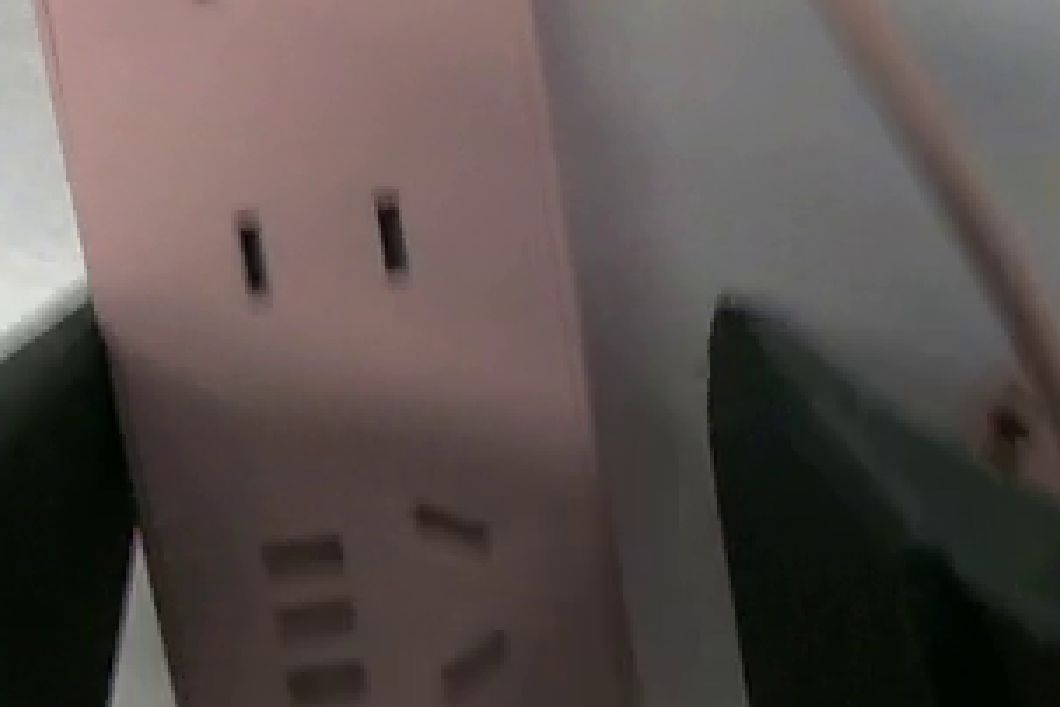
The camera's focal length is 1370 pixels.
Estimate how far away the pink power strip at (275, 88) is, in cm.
11.9
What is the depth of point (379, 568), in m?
0.128
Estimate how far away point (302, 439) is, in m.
0.125
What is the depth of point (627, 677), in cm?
13.0
